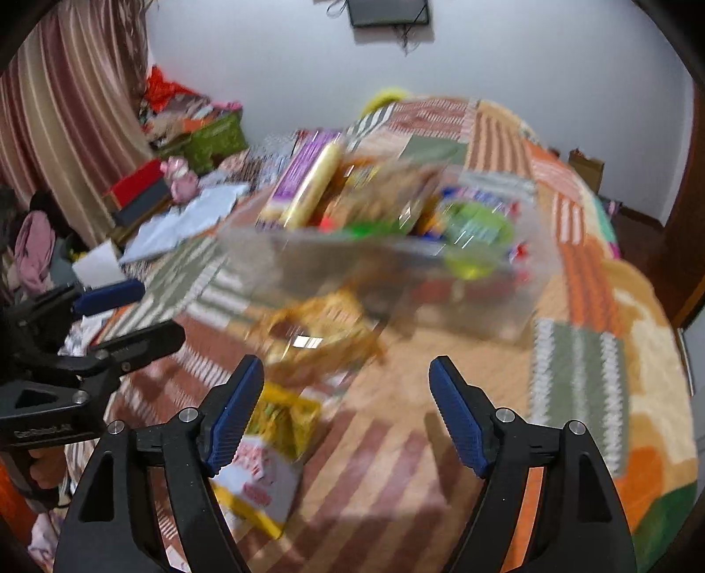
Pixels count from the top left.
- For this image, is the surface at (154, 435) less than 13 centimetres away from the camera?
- yes
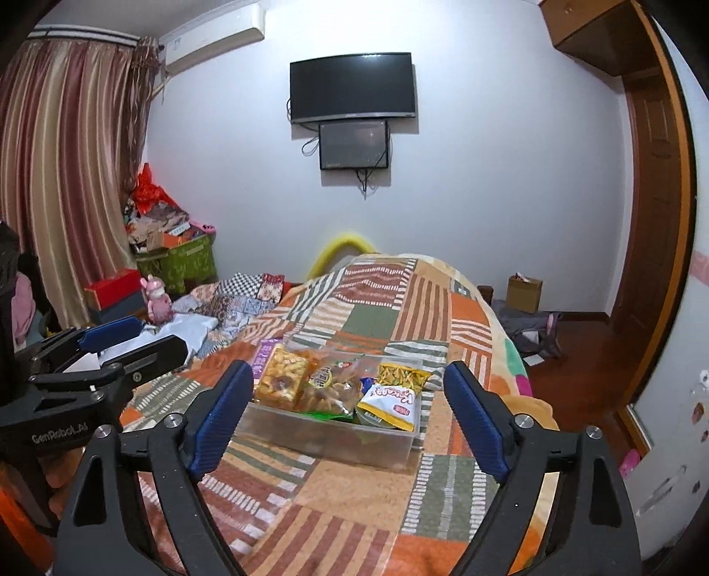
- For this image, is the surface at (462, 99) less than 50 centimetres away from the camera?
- no
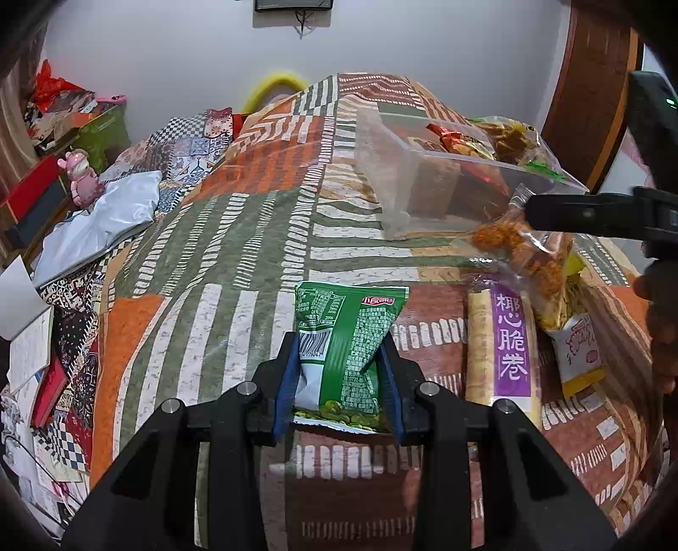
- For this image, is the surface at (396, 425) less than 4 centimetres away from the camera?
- no
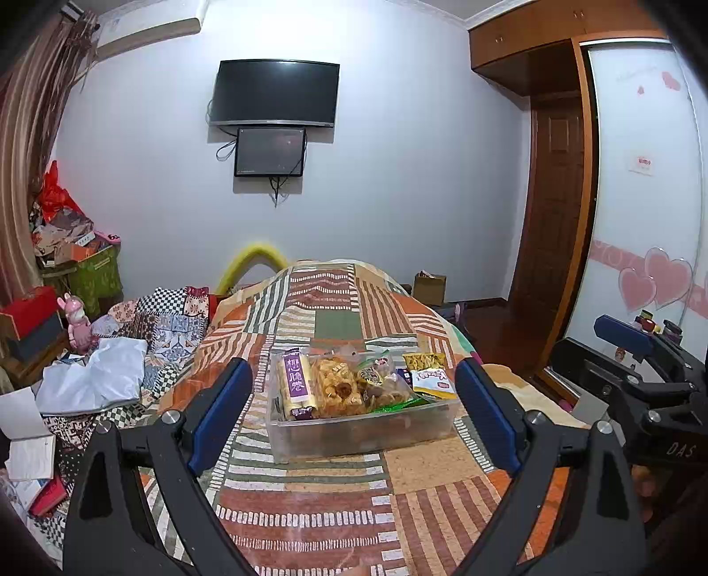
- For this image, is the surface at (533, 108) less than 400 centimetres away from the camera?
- yes
